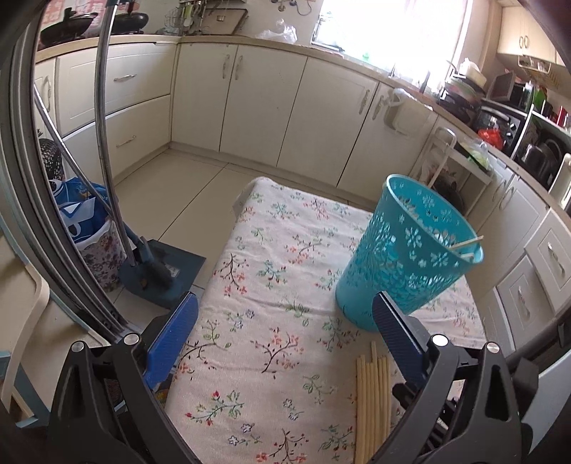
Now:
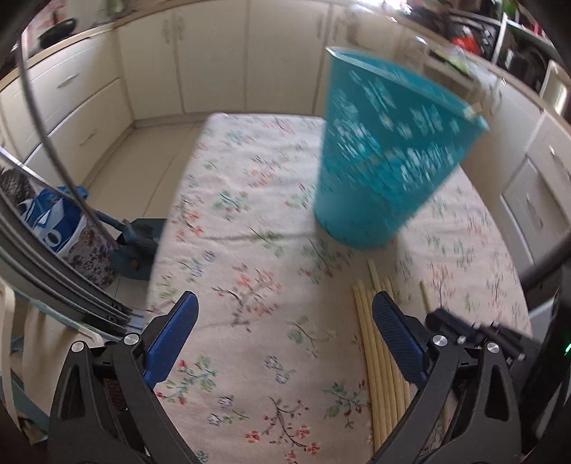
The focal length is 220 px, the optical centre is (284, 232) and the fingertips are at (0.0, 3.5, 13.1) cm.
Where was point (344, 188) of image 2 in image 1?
[368, 287]
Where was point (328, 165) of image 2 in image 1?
[360, 268]
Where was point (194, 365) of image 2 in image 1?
[226, 397]
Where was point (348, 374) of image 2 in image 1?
[341, 420]
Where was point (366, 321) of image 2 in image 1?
[362, 385]
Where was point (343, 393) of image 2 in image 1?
[335, 433]
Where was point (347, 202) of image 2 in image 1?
[366, 297]
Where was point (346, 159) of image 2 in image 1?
[376, 270]
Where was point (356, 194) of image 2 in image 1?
[375, 293]
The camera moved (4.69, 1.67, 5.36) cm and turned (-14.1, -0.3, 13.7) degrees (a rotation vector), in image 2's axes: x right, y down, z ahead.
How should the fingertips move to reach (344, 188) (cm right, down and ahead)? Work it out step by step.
Same point in image 1: (368, 287)
Lens distortion: too large to triangulate
Depth by eye ≈ 16.4 cm
Right of the camera ≈ 4.7 cm
Down from the camera ≈ -3.4 cm
Offset = (right, down, depth) − fingertips = (4.7, -3.4, 16.4) − (0.0, 3.5, 13.1) = (4.7, -6.9, 3.3) cm
Between the fingers? no
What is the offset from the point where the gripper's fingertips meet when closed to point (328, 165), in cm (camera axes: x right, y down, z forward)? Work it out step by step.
Same point in image 1: (360, 268)
Lens distortion: too large to triangulate
Depth by eye ≈ 16.9 cm
Right of the camera ≈ 3.5 cm
Down from the camera ≈ -5.3 cm
Offset = (right, down, depth) − fingertips = (3.5, -5.3, 16.9) − (0.0, 3.5, 13.1) = (3.5, -8.8, 3.8) cm
Between the fingers? no
